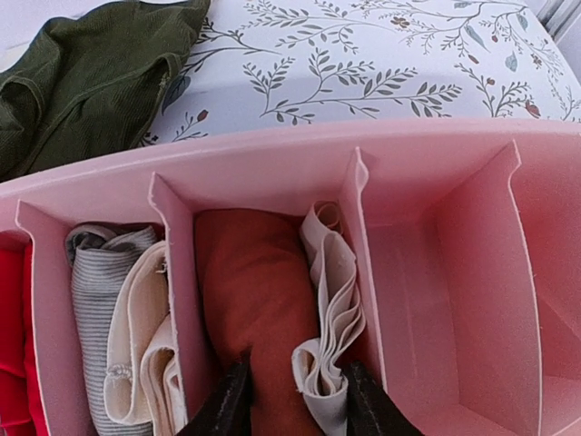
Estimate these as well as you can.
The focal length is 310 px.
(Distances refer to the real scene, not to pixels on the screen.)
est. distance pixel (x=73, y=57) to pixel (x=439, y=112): 11.1 inches.
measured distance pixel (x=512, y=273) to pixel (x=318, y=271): 3.0 inches.
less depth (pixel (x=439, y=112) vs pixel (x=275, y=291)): Pixel (x=275, y=291).
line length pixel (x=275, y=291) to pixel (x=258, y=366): 1.0 inches.
